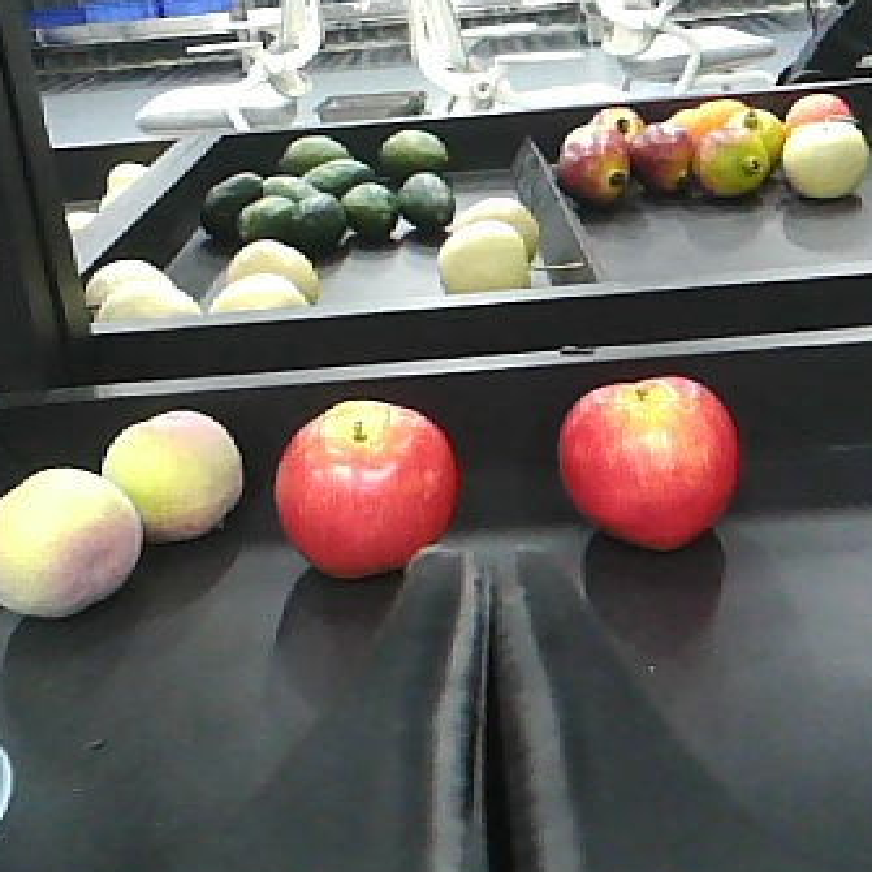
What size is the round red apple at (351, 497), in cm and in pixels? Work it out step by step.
Actual size ≈ 9.7 cm
Endpoints: (294, 542), (438, 430)
Size in the image = √((438 − 294)² + (542 − 430)²) = 182 px
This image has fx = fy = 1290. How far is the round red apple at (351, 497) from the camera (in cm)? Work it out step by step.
Distance = focal length × actual size ÷ size in the image = 1290 × 9.7 ÷ 182 = 68.8 cm
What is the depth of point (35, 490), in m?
0.68
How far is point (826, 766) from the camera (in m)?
0.53
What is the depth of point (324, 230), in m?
1.28
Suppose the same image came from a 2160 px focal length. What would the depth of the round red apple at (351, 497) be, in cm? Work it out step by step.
Distance = focal length × actual size ÷ size in the image = 2160 × 9.7 ÷ 182 = 115.1 cm
